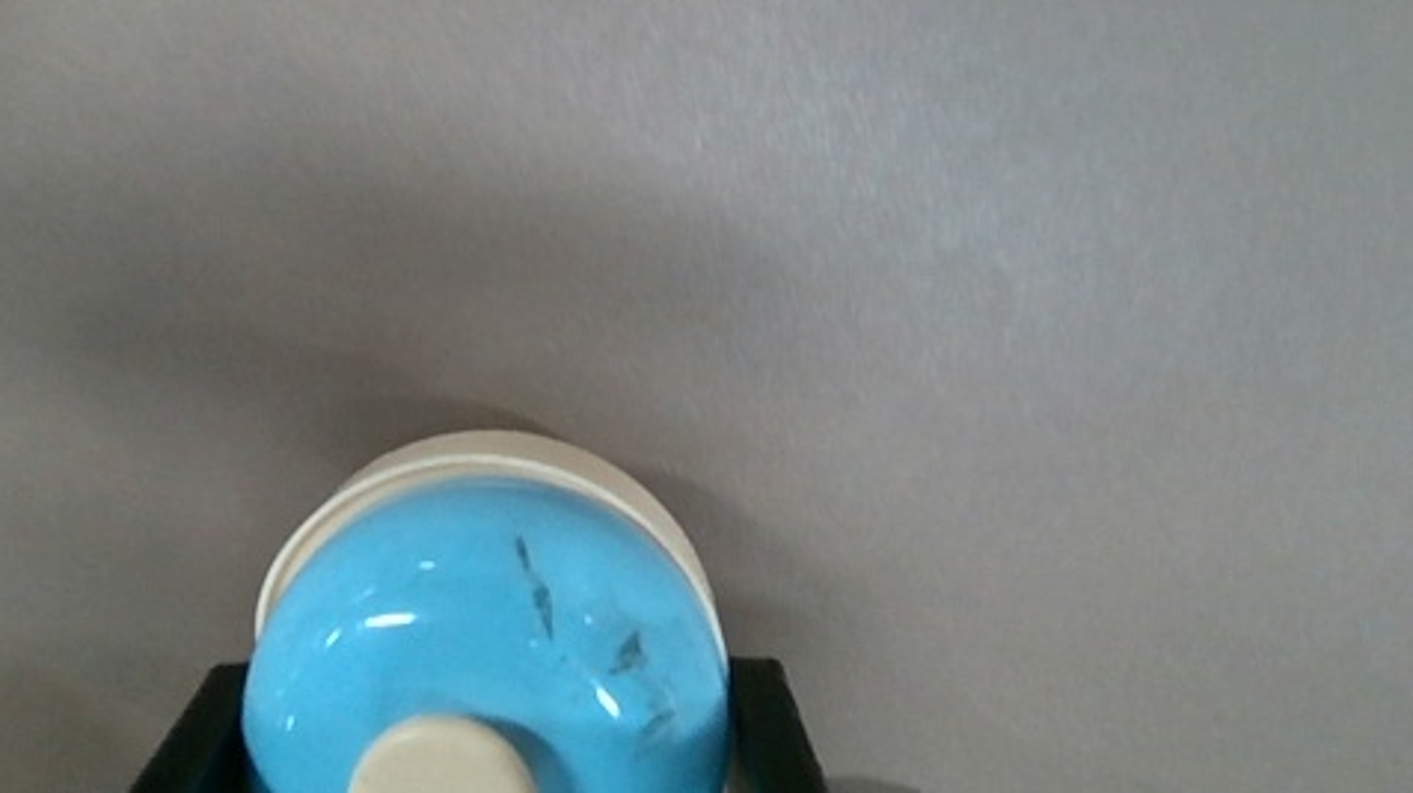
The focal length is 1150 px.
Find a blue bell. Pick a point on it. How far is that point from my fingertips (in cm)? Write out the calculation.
Where the fingertips would meet: pixel (494, 711), depth ~ 16.4 cm
Blue bell: pixel (494, 735), depth ~ 11.9 cm
Forward = object depth - fingertip depth = 11.9 - 16.4 = -4.5 cm
Right of the fingertips ~ 0.3 cm
Down from the fingertips ~ -1.4 cm
Straight-line distance = sqrt(forward**2 + right**2 + down**2) = sqrt((-4.5)**2 + 0.3**2 + (-1.4)**2) = 4.7 cm
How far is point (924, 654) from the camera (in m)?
0.178
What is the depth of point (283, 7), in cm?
17.4
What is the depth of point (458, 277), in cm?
17.6
